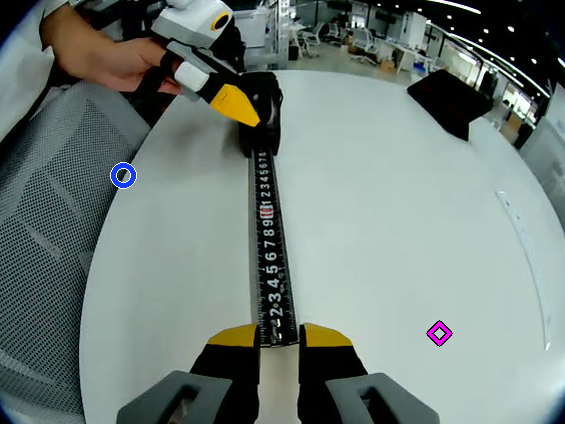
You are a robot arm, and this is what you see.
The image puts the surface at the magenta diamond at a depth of 118 millimeters.
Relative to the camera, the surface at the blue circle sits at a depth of 245 millimeters.
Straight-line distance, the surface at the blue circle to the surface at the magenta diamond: 415 millimeters.
